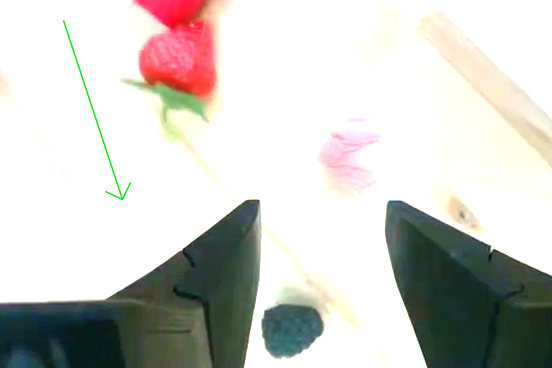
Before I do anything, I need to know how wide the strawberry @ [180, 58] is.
about 1.2 inches
